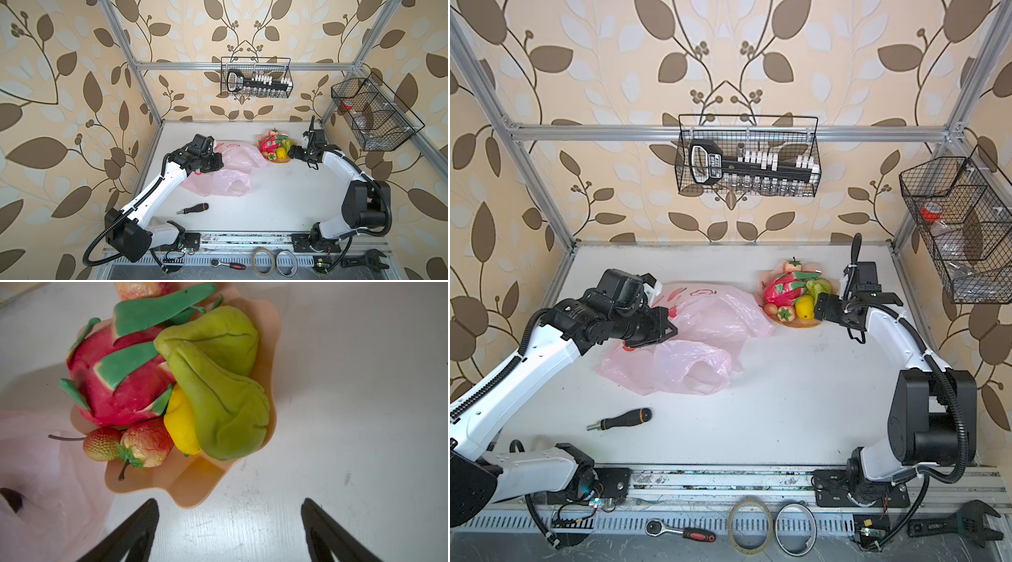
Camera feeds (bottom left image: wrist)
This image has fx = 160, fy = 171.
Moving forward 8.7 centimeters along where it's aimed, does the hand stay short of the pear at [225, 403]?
No

